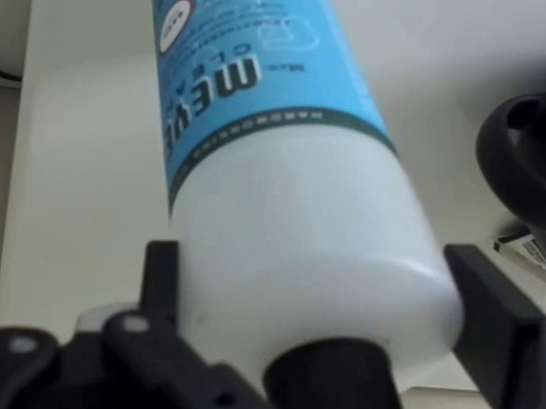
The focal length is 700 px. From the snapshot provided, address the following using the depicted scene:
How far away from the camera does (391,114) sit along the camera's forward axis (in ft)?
1.134

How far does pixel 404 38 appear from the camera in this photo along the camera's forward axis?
1.036 ft

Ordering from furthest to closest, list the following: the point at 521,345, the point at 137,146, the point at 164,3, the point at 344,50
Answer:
the point at 137,146, the point at 164,3, the point at 344,50, the point at 521,345

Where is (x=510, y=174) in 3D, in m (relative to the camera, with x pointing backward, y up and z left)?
(-0.292, 0.012, -0.092)

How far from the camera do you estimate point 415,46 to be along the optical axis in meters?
0.319

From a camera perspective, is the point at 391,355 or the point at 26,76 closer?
the point at 391,355

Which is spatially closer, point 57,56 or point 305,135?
point 305,135

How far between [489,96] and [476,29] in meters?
0.040

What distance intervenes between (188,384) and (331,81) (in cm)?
10.4

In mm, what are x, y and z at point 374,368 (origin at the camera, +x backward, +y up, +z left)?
(-143, -33, -20)

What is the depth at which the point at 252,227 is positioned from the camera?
147 mm

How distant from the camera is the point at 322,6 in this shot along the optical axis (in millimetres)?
212

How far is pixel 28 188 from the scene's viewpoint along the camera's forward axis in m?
0.335

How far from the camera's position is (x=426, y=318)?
0.150 m

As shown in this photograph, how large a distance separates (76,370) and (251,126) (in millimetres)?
75

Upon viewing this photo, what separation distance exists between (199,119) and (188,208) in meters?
0.026

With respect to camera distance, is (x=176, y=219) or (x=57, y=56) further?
(x=57, y=56)

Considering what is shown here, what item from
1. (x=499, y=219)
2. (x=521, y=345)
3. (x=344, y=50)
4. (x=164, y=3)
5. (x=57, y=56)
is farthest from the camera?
(x=499, y=219)

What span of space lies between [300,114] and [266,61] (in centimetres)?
2.2

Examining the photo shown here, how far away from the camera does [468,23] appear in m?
0.316

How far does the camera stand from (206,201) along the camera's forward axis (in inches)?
6.23

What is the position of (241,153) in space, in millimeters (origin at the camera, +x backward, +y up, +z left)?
(-162, 12, 8)

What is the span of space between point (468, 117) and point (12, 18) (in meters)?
0.417
